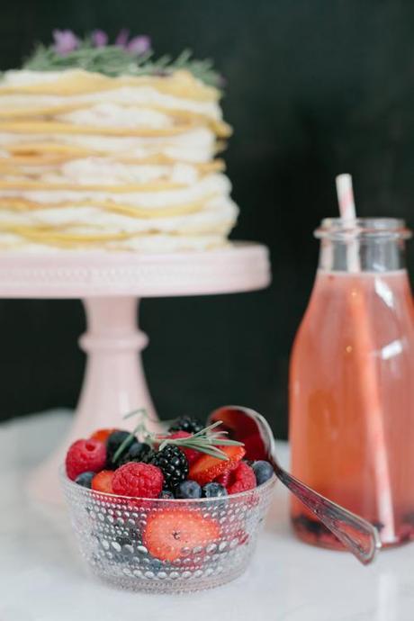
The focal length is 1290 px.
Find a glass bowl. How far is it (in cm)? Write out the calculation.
Pixel: (166, 537)
Endpoints: (76, 535), (256, 537)
Apparent span = √((256 − 76)² + (537 − 535)²) = 180 px
True span ≈ 8.7 cm
Depth = focal length × true span ÷ apparent span = 1290 × 8.7 ÷ 180 = 62.3 cm
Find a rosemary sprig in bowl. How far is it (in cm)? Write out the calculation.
Pixel: (192, 442)
Endpoints: (129, 435), (242, 444)
Apparent span = √((242 − 129)² + (444 − 435)²) = 113 px
True span ≈ 5.6 cm
Depth = focal length × true span ÷ apparent span = 1290 × 5.6 ÷ 113 = 63.9 cm
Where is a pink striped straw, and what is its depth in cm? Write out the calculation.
Pixel: (368, 369)
Endpoints: (344, 175), (390, 542)
Apparent span = √((390 − 344)² + (542 − 175)²) = 370 px
True span ≈ 19.5 cm
Depth = focal length × true span ÷ apparent span = 1290 × 19.5 ÷ 370 = 68.0 cm
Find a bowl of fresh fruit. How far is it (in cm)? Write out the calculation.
Pixel: (165, 505)
Endpoints: (64, 494), (264, 514)
Apparent span = √((264 − 64)² + (514 − 494)²) = 201 px
True span ≈ 9.8 cm
Depth = focal length × true span ÷ apparent span = 1290 × 9.8 ÷ 201 = 62.9 cm
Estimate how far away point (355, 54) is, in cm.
86.9
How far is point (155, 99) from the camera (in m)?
0.747
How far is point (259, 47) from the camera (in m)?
0.915
